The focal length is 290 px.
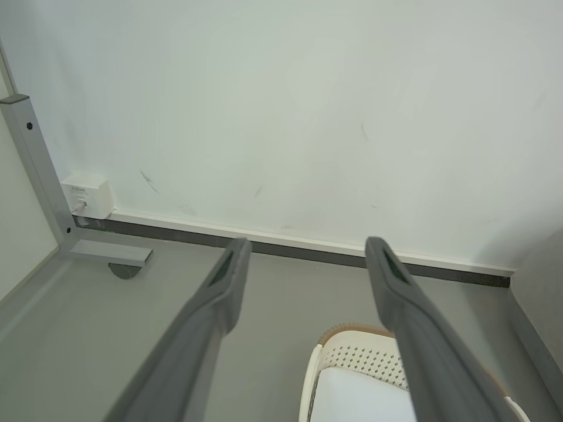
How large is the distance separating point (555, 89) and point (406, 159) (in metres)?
0.300

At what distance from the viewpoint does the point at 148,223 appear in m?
0.769

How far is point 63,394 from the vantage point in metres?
0.470

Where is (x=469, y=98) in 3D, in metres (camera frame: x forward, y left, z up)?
(0.534, -0.365, 0.220)

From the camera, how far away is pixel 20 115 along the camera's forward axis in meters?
0.478

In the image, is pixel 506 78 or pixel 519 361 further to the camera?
pixel 519 361

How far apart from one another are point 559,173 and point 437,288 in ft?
1.287

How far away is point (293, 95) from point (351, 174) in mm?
212

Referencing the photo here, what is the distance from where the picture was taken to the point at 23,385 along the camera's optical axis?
47.4cm

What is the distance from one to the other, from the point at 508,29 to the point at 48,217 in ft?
3.049

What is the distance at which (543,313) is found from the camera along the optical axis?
1.700 feet

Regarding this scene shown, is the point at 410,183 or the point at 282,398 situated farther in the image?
the point at 410,183

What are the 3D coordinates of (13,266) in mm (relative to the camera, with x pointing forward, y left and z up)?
(529, 489, -102)

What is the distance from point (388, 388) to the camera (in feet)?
1.587

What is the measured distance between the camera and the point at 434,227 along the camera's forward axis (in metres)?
0.697

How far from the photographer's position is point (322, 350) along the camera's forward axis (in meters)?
0.426

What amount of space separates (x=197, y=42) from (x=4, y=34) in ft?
1.277

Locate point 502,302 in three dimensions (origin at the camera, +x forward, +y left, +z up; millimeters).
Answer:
(727, -610, -251)

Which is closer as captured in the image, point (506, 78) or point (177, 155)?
point (506, 78)

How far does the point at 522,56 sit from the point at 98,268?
99.6 centimetres

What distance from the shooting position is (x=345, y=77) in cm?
54.5
